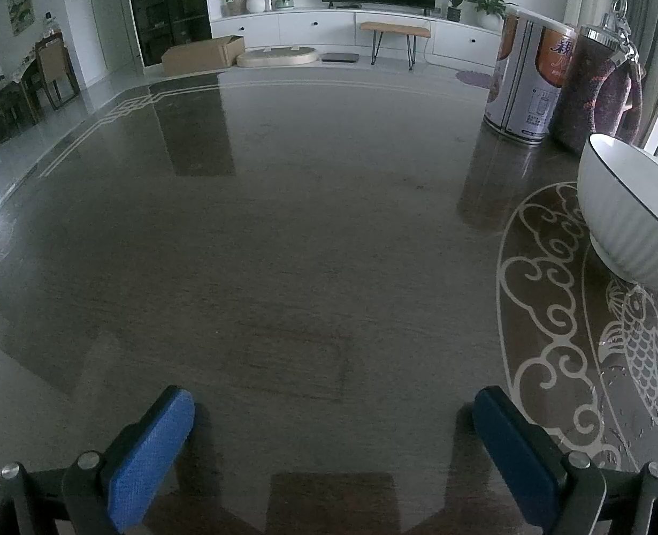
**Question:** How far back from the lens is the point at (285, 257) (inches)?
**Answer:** About 6.1 inches from the camera.

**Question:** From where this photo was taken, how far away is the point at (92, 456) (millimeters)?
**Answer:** That's 58 millimeters.

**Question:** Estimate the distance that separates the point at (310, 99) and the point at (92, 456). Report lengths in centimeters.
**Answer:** About 31.5 centimeters apart.

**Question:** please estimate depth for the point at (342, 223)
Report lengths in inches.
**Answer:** 6.7 inches.

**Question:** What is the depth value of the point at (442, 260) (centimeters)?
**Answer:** 15.4 centimeters from the camera.

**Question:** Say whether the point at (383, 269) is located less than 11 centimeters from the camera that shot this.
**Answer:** No.

